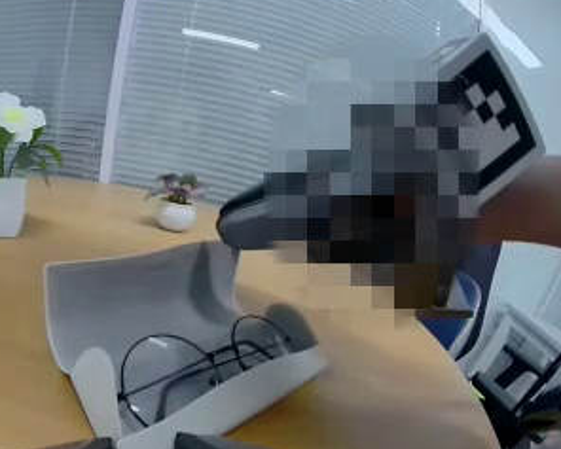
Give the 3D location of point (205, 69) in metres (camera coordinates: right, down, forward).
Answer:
(-0.172, -0.441, 0.786)

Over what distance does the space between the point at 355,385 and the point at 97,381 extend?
0.187 m

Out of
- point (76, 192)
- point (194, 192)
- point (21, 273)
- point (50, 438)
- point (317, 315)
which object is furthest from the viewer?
point (76, 192)

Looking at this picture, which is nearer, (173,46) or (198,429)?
(198,429)

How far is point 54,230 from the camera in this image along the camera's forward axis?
27.2cm

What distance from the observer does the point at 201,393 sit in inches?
4.60

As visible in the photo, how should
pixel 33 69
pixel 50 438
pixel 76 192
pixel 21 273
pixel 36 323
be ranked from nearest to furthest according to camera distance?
pixel 50 438, pixel 36 323, pixel 21 273, pixel 76 192, pixel 33 69

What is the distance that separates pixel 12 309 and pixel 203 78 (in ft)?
2.668

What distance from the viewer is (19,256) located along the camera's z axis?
18.7 cm

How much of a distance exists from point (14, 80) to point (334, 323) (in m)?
1.016

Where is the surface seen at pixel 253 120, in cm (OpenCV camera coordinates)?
(-6.4, -29.8, 85.6)

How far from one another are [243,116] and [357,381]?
30.62 inches

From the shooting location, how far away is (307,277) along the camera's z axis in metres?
0.424

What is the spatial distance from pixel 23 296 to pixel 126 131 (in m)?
0.732

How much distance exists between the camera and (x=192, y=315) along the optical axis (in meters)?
0.157

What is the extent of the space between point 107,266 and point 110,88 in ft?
2.550

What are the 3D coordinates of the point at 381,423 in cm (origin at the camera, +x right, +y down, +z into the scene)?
(7.9, 12.3, 17.5)

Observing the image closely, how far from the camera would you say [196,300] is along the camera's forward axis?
0.166 m

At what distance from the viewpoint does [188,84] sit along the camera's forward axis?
77.9 centimetres

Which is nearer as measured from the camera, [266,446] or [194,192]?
[266,446]

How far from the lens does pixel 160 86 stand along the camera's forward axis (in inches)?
29.71

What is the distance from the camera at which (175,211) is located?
1.339ft

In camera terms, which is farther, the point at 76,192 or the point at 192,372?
the point at 76,192
